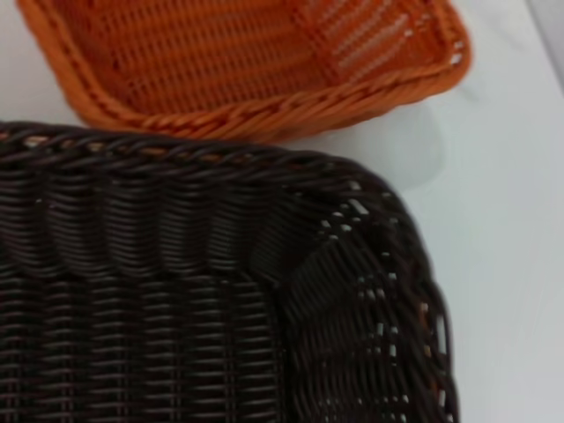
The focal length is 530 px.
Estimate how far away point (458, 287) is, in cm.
32.2
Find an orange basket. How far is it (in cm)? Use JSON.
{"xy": [265, 53], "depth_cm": 32.8}
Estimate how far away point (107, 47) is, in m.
0.295
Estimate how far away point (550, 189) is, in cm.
37.8
